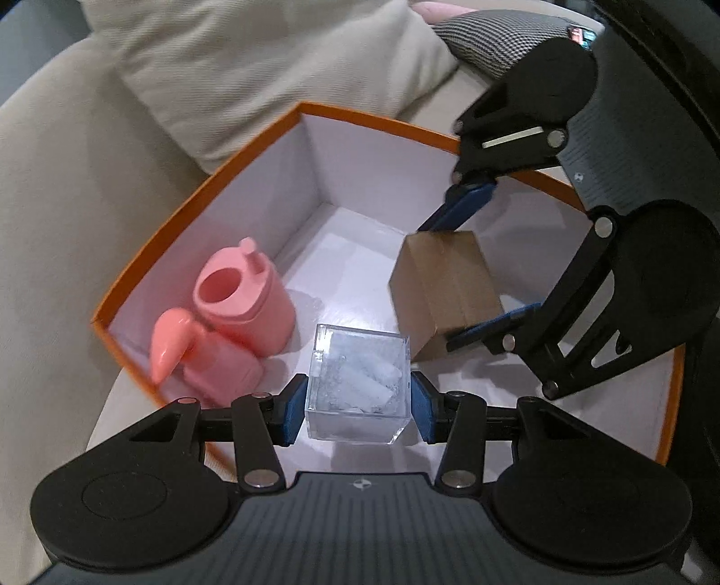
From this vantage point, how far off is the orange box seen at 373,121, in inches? 8
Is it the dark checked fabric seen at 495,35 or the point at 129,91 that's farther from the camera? dark checked fabric seen at 495,35
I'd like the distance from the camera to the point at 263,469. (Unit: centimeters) 6
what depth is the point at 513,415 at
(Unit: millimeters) 89
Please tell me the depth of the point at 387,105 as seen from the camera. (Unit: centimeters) 35
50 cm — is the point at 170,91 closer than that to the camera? Yes.
